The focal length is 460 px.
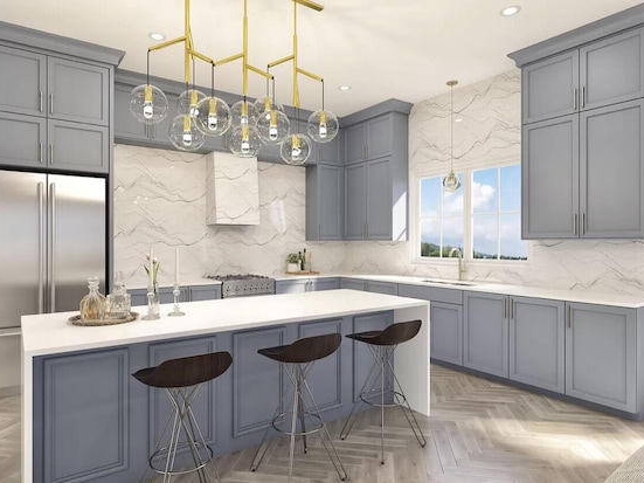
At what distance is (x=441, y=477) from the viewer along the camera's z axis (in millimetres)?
2580

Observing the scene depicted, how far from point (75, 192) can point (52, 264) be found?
65cm

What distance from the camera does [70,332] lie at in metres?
2.19

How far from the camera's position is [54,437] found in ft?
7.13

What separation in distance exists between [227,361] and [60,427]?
34.7 inches

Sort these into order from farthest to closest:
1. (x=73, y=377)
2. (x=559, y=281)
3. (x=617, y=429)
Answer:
(x=559, y=281)
(x=617, y=429)
(x=73, y=377)

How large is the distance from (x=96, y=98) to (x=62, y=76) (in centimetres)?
30

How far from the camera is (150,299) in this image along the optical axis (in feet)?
8.63

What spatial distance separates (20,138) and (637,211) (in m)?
4.93

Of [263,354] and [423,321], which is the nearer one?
[263,354]

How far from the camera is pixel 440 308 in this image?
475 centimetres

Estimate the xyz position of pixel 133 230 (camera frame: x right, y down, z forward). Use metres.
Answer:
(-2.10, -0.12, 5.00)

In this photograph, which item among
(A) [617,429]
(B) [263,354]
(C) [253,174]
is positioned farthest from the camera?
(C) [253,174]

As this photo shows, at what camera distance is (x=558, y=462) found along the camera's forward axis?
2.78 metres

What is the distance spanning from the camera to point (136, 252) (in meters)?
5.01

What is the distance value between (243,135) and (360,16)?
1.57 m

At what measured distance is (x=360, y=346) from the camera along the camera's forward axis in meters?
3.45

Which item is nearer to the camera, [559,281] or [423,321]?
[423,321]

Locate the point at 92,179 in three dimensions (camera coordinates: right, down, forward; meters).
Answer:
(-2.02, -0.55, 3.95)

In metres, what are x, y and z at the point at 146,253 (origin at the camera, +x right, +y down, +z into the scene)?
(-1.99, 0.13, 5.09)

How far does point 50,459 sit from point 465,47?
4251mm

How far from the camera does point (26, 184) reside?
365cm

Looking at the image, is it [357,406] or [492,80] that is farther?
[492,80]
